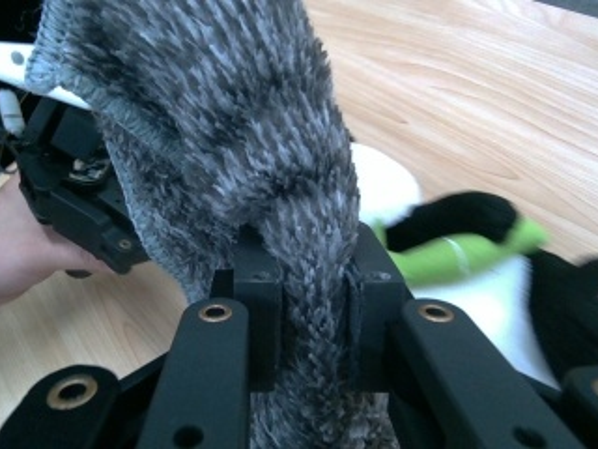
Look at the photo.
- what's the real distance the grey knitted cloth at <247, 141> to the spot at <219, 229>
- 2.5 cm
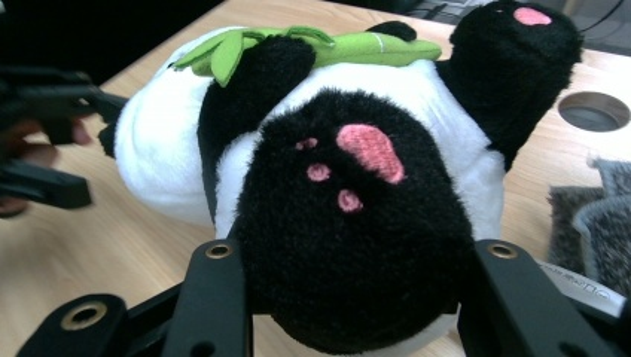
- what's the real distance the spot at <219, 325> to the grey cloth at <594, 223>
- 19.3 cm
